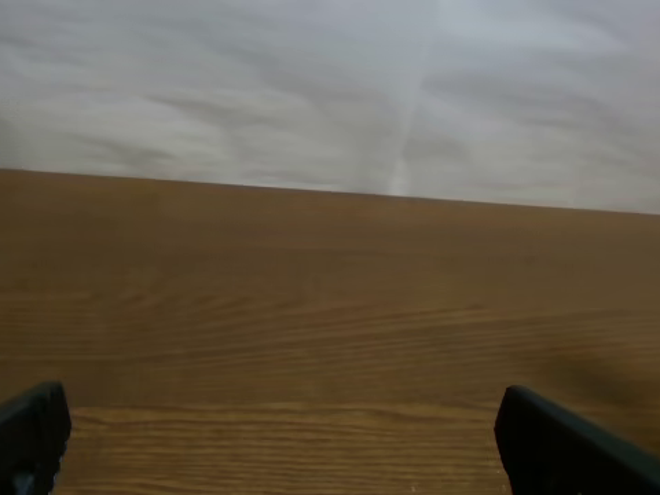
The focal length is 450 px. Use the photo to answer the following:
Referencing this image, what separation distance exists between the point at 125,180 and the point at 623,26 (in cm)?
68.6

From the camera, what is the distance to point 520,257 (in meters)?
0.582

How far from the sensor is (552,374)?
0.397 metres

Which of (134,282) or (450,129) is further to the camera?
(450,129)

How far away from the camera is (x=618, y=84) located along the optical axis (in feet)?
2.182

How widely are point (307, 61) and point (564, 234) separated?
431 mm

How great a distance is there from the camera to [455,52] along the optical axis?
59.7cm

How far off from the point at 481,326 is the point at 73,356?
355 millimetres

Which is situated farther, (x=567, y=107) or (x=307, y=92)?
(x=567, y=107)

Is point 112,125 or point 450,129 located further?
point 450,129

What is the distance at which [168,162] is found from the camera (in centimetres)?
59.2

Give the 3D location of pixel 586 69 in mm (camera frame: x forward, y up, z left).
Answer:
(643, 241, -344)

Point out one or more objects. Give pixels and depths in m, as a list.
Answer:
- white wall (288,83): 0.572 m

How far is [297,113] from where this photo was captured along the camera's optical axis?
59.5 centimetres

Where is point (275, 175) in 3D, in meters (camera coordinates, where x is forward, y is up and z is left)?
(0.634, 0.103, 0.079)

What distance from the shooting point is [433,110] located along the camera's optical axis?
2.071 ft

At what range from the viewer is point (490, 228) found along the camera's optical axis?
25.38 inches

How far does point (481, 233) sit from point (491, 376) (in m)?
0.284
